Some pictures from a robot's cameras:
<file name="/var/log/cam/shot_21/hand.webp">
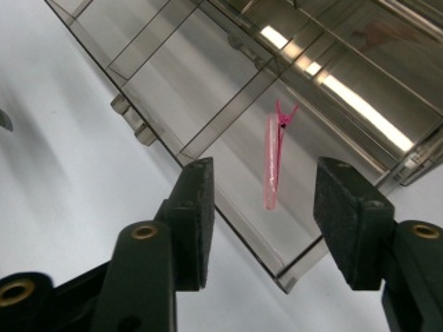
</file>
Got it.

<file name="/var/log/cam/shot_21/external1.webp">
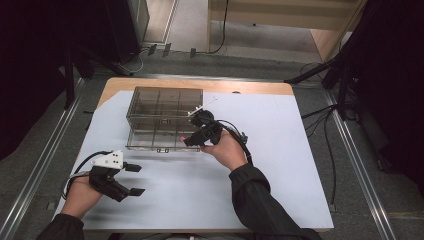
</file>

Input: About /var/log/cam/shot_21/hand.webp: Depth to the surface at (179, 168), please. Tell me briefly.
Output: The depth is 19.8 cm.
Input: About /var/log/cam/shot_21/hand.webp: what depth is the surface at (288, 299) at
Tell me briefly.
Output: Approximately 15.9 cm.
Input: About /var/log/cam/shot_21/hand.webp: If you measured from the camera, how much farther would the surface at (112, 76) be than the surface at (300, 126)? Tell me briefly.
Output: 5.3 cm behind.
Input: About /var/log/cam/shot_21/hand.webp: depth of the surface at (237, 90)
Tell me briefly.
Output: The depth is 20.0 cm.
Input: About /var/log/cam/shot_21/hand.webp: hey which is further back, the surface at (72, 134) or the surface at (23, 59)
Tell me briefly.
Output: I'd go with the surface at (23, 59).
